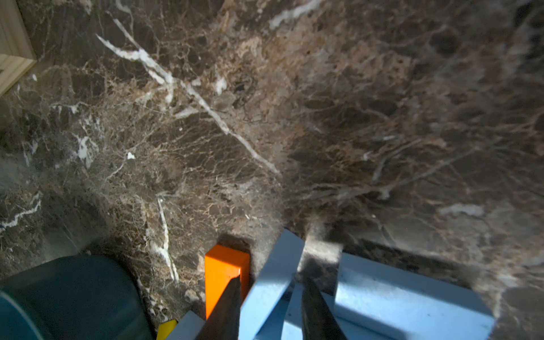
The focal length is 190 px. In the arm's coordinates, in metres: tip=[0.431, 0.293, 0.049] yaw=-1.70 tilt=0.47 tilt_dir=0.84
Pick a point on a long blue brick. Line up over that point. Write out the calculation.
Long blue brick: at (278, 272)
Where the gripper would land: (271, 281)
Offset right in the picture ≈ 0.003 m
Offset up in the picture ≈ 0.004 m
Picture right, in the arm's axes = (cos(yaw), sin(yaw)) = (cos(-1.70), sin(-1.70)) = (-0.129, -0.992)
Picture up, in the arm's axes = (-sin(yaw), cos(yaw)) = (0.992, -0.129)
Move = offset right * picture right + offset up * picture up = 0.003 * (-0.129, -0.992) + 0.004 * (0.992, -0.129) = (0.004, -0.003) m
Target = tip + move = (0.431, 0.293) + (0.004, -0.003) = (0.435, 0.290) m
Distance to move = sqrt(0.004^2 + (-0.003)^2) = 0.005 m
Lined up before the move (within 0.02 m)? 0.005 < 0.02, so yes
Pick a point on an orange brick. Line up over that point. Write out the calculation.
Orange brick: at (225, 261)
Where the gripper would land: (271, 281)
Offset right in the picture ≈ -0.038 m
Offset up in the picture ≈ -0.009 m (measured in the arm's xy plane; from this camera angle, the point appears above the landing spot)
Picture right, in the arm's axes = (cos(yaw), sin(yaw)) = (cos(-1.70), sin(-1.70)) = (-0.129, -0.992)
Picture up, in the arm's axes = (-sin(yaw), cos(yaw)) = (0.992, -0.129)
Move = offset right * picture right + offset up * picture up = -0.038 * (-0.129, -0.992) + (-0.009) * (0.992, -0.129) = (-0.004, 0.039) m
Target = tip + move = (0.431, 0.293) + (-0.004, 0.039) = (0.427, 0.332) m
Distance to move = sqrt((-0.004)^2 + 0.039^2) = 0.039 m
Lined up before the move (within 0.02 m)? 0.039 >= 0.02, so no
